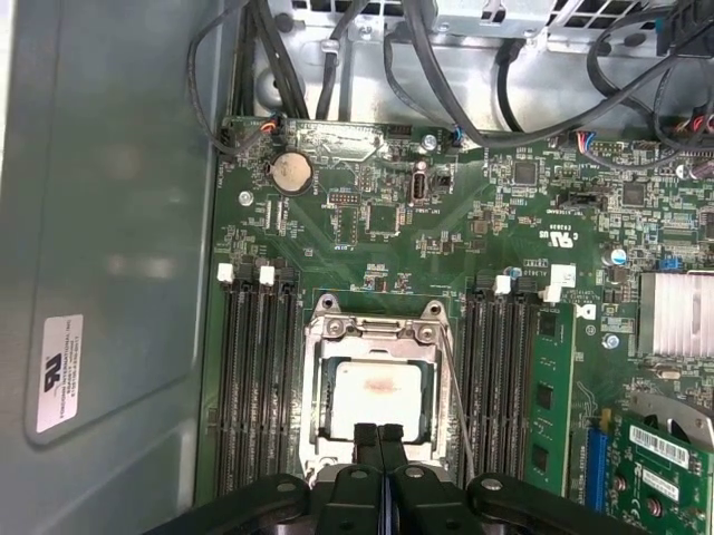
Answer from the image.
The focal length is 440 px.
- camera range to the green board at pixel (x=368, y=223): 9.1 in
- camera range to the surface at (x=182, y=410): 8.3 in
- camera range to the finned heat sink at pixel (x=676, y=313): 8.6 in
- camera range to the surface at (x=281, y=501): 4.0 in
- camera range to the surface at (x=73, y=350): 4.9 in
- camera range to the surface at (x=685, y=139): 8.9 in
